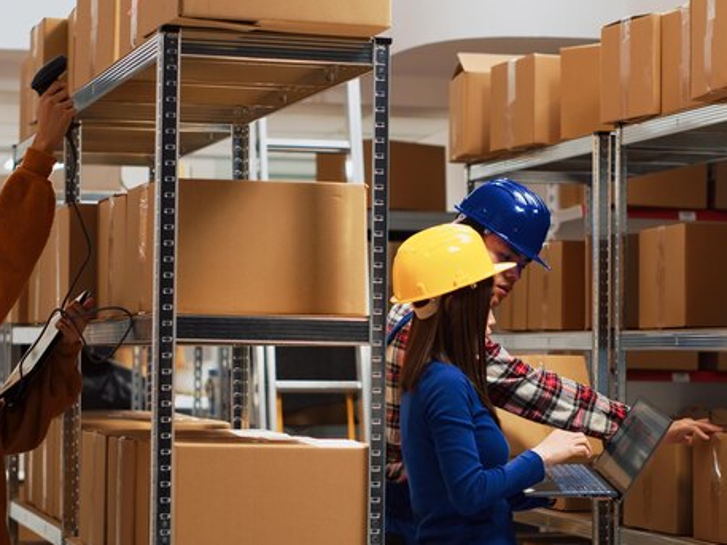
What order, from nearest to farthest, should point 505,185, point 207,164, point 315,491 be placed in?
point 315,491, point 505,185, point 207,164

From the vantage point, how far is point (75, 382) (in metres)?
3.97

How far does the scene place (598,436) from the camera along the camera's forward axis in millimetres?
4013

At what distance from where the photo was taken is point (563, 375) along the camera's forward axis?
4.61m

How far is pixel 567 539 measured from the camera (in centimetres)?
514

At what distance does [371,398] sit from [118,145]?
213cm

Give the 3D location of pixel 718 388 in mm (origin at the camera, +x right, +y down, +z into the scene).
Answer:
(1569, 514, 6763)

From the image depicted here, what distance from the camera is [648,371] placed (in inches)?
245

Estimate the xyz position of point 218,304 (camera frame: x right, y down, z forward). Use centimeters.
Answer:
(-30, 7, 315)

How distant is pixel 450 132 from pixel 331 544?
2.78m

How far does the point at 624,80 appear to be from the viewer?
4.50 m

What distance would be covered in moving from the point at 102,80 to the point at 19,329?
161cm

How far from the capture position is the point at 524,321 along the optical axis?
5376mm

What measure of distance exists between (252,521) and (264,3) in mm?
1036

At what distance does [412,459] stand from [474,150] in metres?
2.31

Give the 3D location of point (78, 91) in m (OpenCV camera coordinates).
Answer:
(-0.73, -0.47, 3.91)

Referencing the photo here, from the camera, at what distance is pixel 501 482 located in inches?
127

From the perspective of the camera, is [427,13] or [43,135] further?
[427,13]

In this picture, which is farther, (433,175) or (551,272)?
(433,175)

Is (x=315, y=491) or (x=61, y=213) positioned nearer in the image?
(x=315, y=491)

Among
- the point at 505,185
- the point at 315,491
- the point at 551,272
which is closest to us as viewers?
the point at 315,491

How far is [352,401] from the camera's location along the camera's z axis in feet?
25.2

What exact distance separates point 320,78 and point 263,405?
11.4 feet
